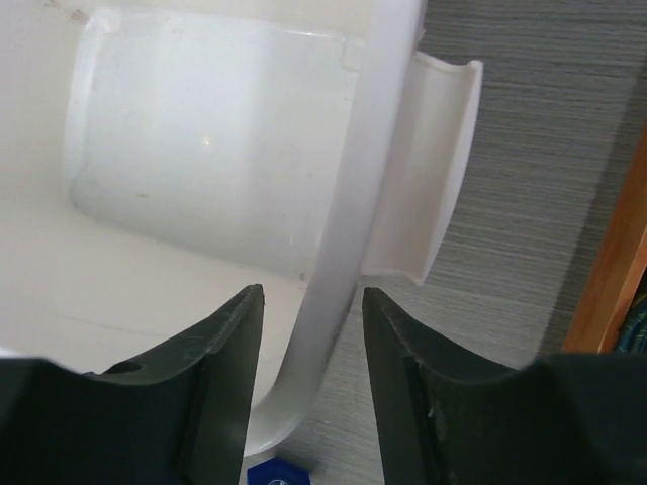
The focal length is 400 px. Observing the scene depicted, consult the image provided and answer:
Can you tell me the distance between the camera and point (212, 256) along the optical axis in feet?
1.09

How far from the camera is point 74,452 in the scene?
4.2cm

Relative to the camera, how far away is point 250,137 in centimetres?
31.3

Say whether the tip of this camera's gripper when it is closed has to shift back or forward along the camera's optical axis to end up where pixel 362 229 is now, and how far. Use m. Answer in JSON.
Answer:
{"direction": "back", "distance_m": 0.022}

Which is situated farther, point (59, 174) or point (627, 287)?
point (59, 174)

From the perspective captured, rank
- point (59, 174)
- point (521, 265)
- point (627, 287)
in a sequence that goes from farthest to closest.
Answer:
1. point (59, 174)
2. point (521, 265)
3. point (627, 287)

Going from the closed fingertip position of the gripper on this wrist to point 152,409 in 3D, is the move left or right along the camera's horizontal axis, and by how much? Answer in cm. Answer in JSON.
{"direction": "left", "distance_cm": 2.0}

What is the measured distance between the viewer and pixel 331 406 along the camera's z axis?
1.047 ft

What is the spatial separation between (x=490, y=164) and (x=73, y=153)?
14.03 inches

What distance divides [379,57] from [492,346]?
0.749 ft

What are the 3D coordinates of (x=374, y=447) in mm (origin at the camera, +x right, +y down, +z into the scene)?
(45, 158, 313)

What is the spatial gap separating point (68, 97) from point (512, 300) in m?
0.41

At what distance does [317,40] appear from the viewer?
29.0 cm

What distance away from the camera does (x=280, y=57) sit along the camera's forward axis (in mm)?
298

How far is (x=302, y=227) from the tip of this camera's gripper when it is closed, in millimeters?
163

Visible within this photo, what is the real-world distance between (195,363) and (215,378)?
0.01 metres

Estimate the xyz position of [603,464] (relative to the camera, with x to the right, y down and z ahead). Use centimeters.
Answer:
(2.2, 1.7, 3.1)

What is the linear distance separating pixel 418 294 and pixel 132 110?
0.28 meters

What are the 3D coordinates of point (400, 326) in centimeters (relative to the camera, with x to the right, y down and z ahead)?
(2.1, 2.0, 9.9)

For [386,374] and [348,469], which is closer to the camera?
[386,374]

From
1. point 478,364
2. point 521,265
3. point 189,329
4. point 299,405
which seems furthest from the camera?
point 521,265

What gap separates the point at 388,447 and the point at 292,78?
0.880ft

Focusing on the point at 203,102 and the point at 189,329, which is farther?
the point at 203,102

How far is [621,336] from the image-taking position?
0.21 m

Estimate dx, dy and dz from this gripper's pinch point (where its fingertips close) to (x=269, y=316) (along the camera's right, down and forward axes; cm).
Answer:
(-3.7, 3.9, 17.3)

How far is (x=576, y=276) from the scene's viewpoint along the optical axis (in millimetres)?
261

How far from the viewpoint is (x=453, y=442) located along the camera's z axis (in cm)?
6.0
